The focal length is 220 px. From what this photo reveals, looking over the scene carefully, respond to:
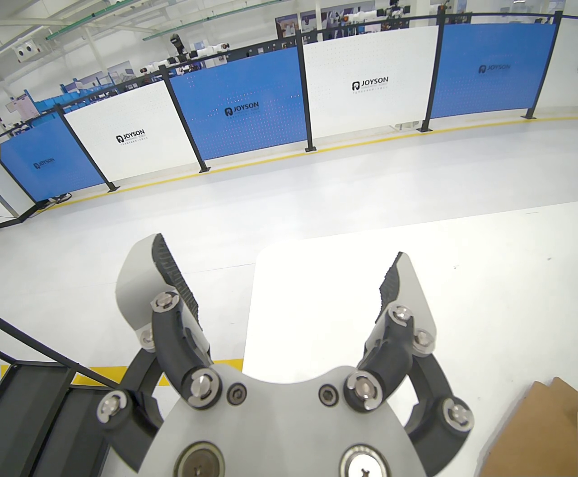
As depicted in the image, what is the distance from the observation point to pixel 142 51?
148.04 inches

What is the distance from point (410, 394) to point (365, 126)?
9.764 feet

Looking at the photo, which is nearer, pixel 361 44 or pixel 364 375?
pixel 364 375

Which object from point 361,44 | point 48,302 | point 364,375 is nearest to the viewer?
point 364,375

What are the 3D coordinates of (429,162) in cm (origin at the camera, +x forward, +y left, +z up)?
(201.6, -141.7, 78.4)

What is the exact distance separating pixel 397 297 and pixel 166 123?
3.145m

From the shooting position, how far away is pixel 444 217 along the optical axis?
1.492m

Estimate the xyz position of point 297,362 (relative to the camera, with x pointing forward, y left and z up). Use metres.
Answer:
(0.316, -0.024, -0.175)

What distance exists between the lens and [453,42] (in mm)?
2015

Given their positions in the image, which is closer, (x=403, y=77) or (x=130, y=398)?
(x=130, y=398)

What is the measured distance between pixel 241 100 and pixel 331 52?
3.439 feet

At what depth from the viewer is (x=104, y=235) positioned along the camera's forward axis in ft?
6.813

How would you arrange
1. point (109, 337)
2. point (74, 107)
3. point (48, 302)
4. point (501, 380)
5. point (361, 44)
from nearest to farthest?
point (501, 380) < point (109, 337) < point (48, 302) < point (361, 44) < point (74, 107)

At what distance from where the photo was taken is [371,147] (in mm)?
2432

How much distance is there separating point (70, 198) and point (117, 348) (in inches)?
123.55

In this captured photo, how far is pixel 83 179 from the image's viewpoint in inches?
111.35

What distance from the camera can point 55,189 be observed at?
2.864m

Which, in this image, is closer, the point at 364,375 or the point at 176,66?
the point at 364,375

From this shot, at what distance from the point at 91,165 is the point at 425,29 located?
417.1 centimetres

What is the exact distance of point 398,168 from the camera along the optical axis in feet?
6.667

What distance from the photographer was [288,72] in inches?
87.17

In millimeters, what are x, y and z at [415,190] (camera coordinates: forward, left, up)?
(1755, -1105, 444)

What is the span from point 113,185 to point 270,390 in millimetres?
3809
